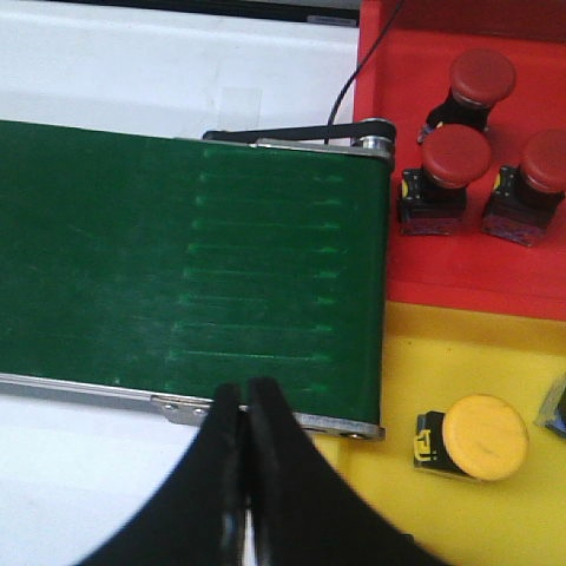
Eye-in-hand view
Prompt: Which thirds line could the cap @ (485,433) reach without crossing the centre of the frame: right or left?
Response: right

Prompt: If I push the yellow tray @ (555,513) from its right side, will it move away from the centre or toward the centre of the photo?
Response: toward the centre

